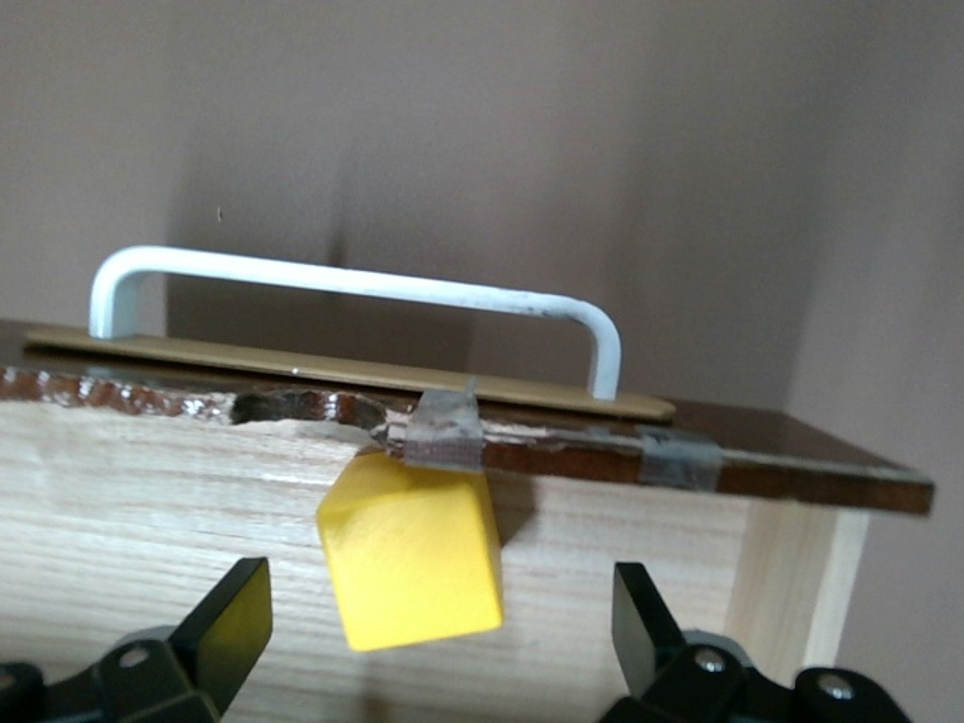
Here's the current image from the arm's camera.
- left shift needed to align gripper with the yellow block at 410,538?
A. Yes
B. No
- A
